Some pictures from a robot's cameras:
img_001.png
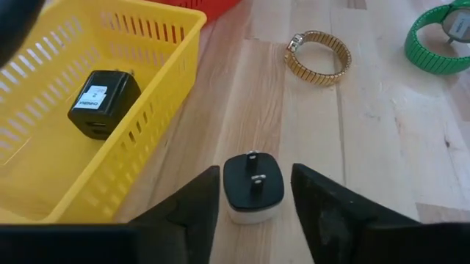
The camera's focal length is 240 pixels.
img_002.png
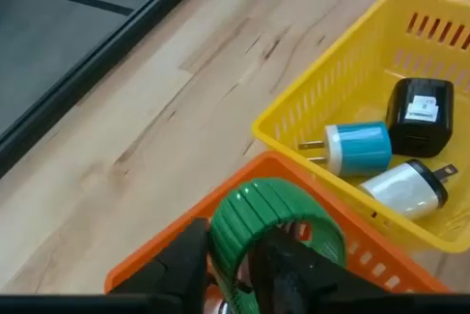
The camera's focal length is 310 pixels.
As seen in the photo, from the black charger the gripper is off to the left.
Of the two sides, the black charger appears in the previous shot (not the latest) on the left.
